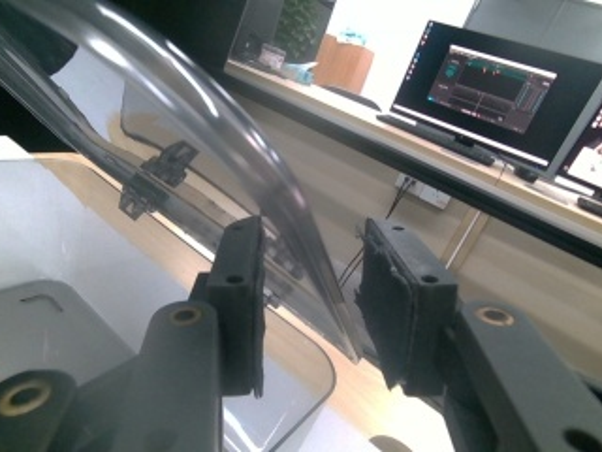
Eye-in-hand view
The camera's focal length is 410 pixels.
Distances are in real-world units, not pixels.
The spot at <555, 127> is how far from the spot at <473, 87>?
Best guess: 0.30 m.
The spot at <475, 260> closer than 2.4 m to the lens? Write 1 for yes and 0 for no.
1
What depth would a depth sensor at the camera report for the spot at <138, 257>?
It's 0.26 m away.
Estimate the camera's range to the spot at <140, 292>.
The depth is 0.27 m.
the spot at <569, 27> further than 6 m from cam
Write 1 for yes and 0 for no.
0
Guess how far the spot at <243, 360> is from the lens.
About 0.07 m from the camera.
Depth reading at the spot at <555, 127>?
Depth: 1.39 m.
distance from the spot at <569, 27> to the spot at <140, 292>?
About 4.18 m apart.
